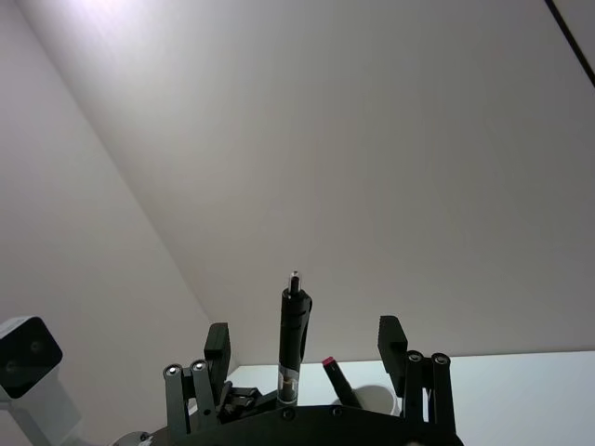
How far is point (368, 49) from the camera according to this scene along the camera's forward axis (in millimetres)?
416

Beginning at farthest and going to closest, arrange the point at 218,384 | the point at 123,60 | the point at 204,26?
the point at 123,60, the point at 204,26, the point at 218,384

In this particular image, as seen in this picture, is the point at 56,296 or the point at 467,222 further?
the point at 56,296

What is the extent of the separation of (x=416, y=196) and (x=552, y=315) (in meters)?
0.200

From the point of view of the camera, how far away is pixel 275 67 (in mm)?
512

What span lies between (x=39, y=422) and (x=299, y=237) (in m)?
0.437

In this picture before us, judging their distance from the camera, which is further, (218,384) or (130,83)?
(130,83)

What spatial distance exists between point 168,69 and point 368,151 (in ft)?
1.387

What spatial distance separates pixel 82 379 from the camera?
31.37 inches

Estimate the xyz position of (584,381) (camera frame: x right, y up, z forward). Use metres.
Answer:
(0.292, -0.160, 0.367)

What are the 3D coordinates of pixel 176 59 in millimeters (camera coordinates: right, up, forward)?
(-209, 289, 642)

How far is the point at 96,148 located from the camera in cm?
91.6

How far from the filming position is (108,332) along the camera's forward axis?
848mm

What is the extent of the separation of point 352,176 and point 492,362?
0.995 ft

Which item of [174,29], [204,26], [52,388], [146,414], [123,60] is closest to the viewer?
[52,388]

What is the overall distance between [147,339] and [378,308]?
61.0cm

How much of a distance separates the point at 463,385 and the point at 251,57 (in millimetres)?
531

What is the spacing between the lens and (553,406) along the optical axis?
0.359 metres

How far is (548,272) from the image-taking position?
389 mm

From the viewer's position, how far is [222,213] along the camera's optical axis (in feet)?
2.467

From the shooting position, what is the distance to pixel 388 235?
0.509 meters

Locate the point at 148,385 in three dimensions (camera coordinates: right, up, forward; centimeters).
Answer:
(-35.4, -39.1, 87.8)
